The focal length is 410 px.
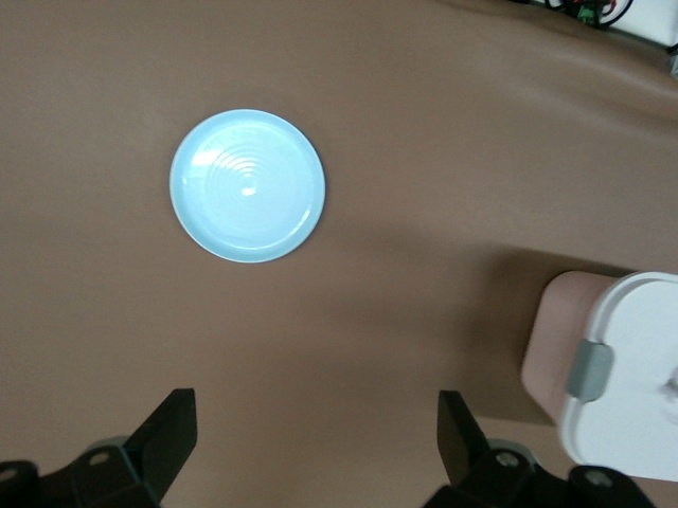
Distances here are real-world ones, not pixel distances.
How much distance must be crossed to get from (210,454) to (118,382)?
160mm

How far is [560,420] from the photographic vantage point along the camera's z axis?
464 millimetres

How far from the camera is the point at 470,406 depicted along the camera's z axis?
1.981ft

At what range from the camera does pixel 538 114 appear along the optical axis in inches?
21.49

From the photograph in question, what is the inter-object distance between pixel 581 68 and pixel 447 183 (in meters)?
0.23

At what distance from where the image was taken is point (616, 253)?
0.59m

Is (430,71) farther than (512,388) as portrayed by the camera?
No

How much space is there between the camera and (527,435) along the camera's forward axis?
623mm

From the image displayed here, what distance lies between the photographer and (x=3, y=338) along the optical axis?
51.4cm

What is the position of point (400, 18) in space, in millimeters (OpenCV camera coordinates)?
(73, -299, 507)

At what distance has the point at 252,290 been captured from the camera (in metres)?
0.54

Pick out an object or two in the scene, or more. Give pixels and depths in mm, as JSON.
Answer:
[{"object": "blue plate", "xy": [248, 185], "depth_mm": 513}, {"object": "box", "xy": [625, 370], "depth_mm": 444}]

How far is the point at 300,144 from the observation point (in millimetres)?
506

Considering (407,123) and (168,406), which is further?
(407,123)

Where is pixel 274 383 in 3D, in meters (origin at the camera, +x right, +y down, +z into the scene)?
(-0.093, 0.172, 0.564)

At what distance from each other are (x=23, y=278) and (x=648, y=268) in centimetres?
85.4

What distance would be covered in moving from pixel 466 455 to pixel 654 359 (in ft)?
1.50

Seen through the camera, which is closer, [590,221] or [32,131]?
[32,131]
